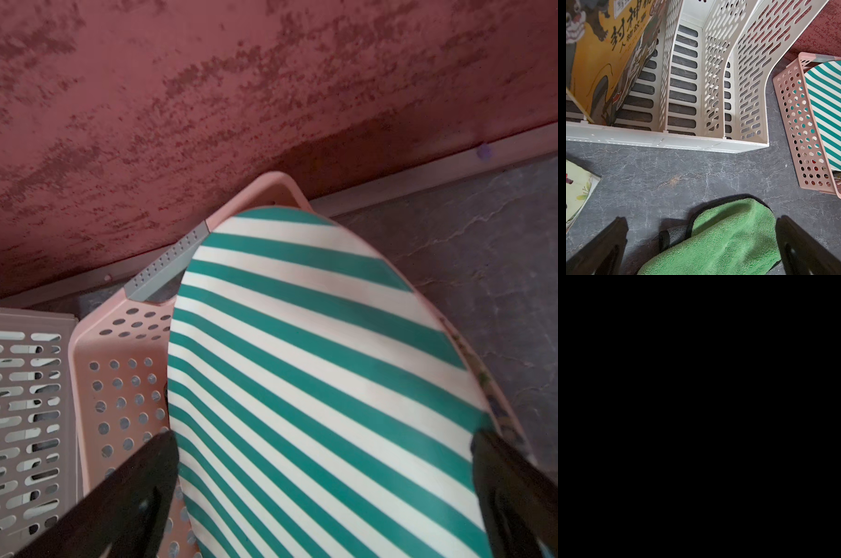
Query: How far ahead along the tool axis is the round green-striped plate at column 314, row 338 from the TCP? No need to be exact. Don't use digits.
Result: fifty-eight millimetres
Query: How far do I need to slide sideways to line up with the round green-striped plate at column 314, row 338? No need to be exact. Don't use digits.
Result: left by three millimetres
